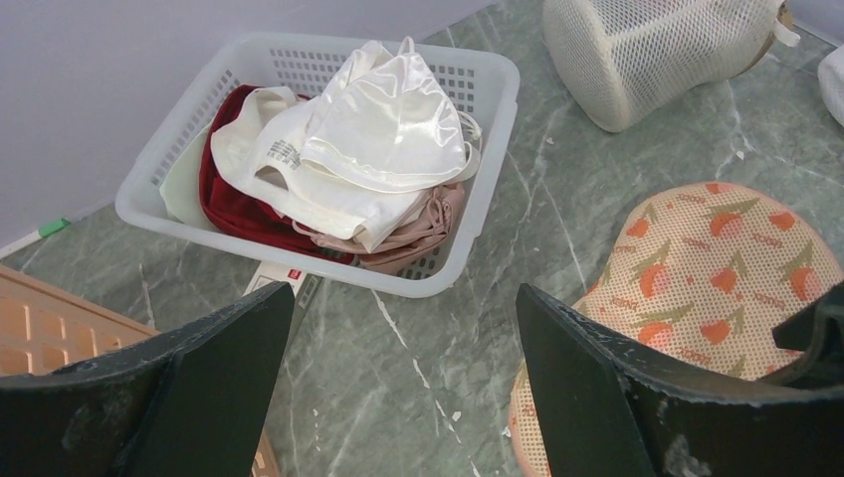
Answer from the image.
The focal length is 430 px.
**Toward which side of the frame must the dusty-pink soft garment at x=414, y=238 be moved to get to the dark red garment at x=241, y=216? Say left or right.**
Left

**Relative to the gripper, is the laundry bag at x=637, y=50 positioned on the left or the right in this image?**
Right

**Toward the laundry bag at x=637, y=50, does the dark red garment at x=241, y=216 need to move up or down in the image?**
Up

**Vertically in the frame, which direction is the laundry bag at x=637, y=50 from the dusty-pink soft garment at x=414, y=238: down or up?**
Up

